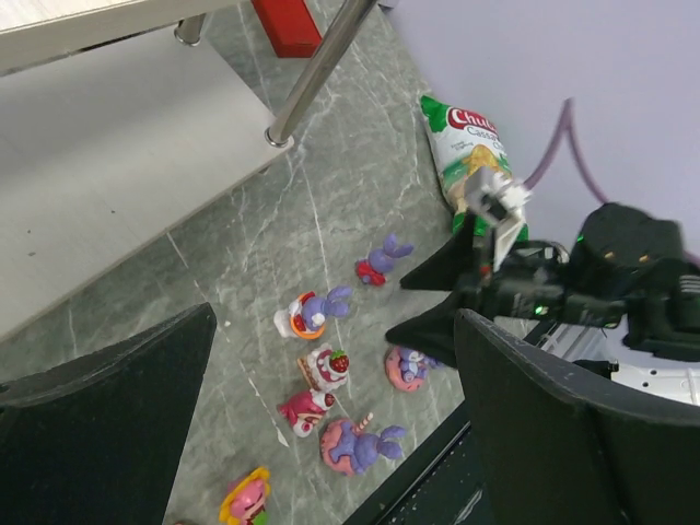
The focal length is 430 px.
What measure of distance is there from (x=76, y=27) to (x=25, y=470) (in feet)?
0.47

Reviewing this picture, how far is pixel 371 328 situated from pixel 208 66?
388mm

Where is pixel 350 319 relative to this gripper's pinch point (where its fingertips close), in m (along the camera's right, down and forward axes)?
(0.009, 0.054, 0.416)

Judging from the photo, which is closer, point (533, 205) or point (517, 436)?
point (517, 436)

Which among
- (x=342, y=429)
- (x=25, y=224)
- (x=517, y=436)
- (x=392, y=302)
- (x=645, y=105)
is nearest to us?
(x=517, y=436)

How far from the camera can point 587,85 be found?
2.302 ft

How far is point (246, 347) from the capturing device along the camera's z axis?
0.48 meters

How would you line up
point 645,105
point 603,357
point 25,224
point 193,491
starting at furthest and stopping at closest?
point 603,357, point 645,105, point 193,491, point 25,224

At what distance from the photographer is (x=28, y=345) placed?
385mm

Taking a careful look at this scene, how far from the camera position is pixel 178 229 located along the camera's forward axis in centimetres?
49.2

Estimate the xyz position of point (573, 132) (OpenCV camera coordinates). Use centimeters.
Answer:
(39.4, -23.2, 74.4)

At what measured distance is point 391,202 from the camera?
0.68 m

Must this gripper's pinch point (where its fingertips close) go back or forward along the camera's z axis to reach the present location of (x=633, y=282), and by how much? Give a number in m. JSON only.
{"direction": "forward", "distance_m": 0.167}

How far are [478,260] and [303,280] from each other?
251mm

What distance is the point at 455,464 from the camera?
0.56 metres

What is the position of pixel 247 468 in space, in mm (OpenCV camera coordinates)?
(-104, 210, 440)

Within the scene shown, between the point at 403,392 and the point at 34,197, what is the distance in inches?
18.07

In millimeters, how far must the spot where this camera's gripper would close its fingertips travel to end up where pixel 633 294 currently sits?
298

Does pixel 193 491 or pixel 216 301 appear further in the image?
pixel 216 301

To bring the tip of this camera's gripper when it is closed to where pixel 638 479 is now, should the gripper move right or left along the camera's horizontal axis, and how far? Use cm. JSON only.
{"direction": "right", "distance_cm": 4.5}

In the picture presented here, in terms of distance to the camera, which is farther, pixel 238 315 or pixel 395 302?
pixel 395 302

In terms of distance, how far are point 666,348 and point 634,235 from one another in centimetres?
10.7

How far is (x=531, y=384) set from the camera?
0.08 m

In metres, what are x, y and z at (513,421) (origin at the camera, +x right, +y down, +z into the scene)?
(0.036, 0.034, 0.094)

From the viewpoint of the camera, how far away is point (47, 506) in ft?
0.24

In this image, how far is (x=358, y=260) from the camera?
60.4cm

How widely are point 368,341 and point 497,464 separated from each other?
467 millimetres
